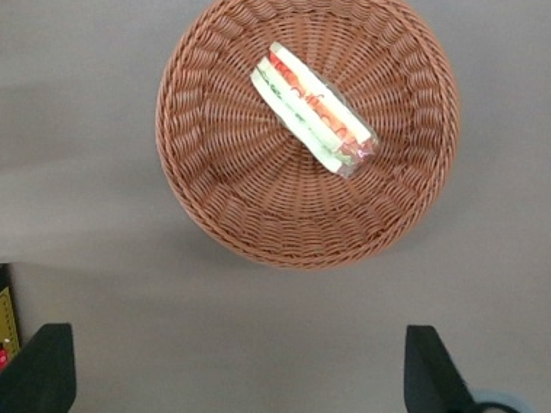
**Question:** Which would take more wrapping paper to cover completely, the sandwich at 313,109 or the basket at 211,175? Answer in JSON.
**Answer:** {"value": "the basket"}

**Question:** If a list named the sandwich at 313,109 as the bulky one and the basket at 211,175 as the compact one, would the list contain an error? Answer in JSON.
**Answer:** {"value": "yes"}

